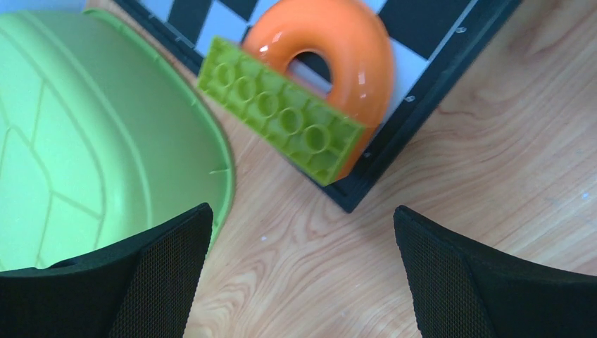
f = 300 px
For this image, determine the depth of the spot at (508, 203).

15.0cm

Report the point-to-point distance between the spot at (540, 58) and the spot at (226, 194).

21.0cm

Roughly how far is the spot at (456, 79) from the spot at (167, 288) in the actual scene?

14.5cm

camera distance: the spot at (456, 79) less than the spot at (167, 288)? Yes or no?

no

farther from camera: the spot at (226, 194) or the spot at (117, 210)?

the spot at (226, 194)

Report the depth value at the spot at (540, 58).

13.6cm

Guess how far the spot at (356, 27) is from the lens.

14.1cm

